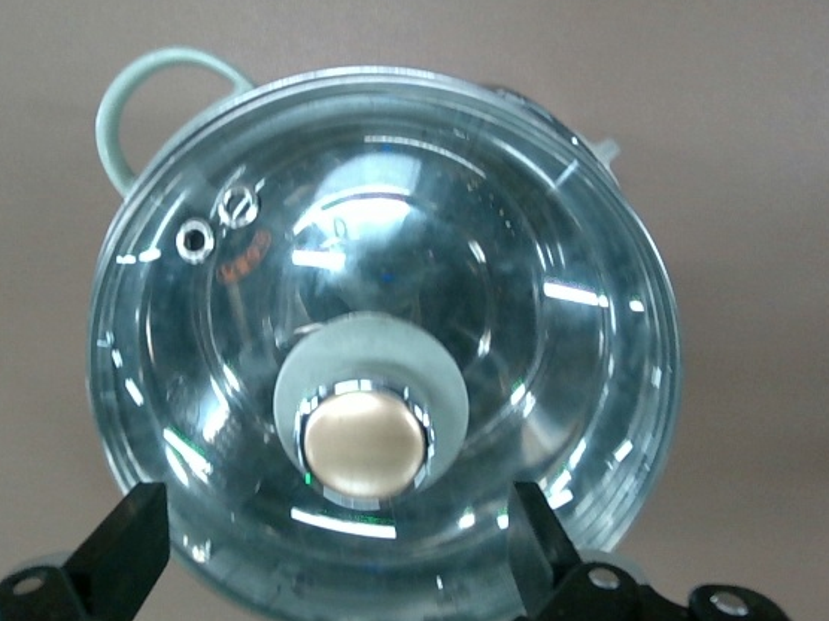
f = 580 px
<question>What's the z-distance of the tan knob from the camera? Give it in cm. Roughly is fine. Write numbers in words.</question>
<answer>eighteen centimetres</answer>
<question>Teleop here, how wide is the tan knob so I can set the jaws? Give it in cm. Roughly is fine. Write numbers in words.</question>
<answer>four centimetres</answer>
